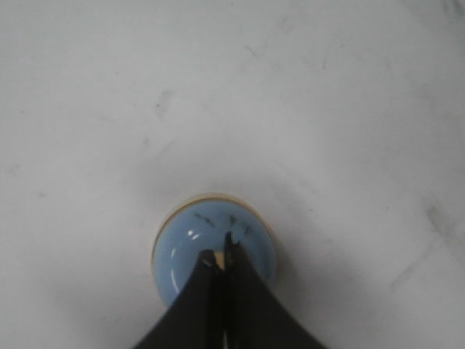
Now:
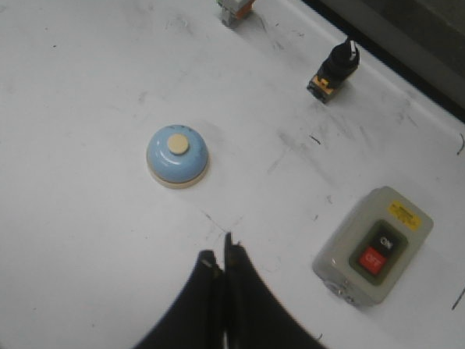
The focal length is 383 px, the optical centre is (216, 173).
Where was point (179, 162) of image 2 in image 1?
hidden
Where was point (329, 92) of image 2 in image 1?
out of view
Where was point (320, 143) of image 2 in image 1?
out of view
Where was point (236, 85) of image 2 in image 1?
[356, 93]
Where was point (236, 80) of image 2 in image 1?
[359, 80]
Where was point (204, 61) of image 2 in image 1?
[297, 30]
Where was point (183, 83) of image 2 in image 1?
[249, 80]
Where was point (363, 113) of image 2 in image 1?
out of view
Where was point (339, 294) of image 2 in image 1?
out of view
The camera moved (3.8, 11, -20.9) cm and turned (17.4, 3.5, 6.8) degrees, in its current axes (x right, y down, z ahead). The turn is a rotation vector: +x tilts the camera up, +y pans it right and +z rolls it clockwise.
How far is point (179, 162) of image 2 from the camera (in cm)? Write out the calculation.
Same point in image 1: hidden, so can't triangulate
Depth ≈ 35.1 cm
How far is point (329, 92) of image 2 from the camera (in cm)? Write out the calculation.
Same point in image 1: out of view, so can't triangulate
Depth ≈ 40.5 cm
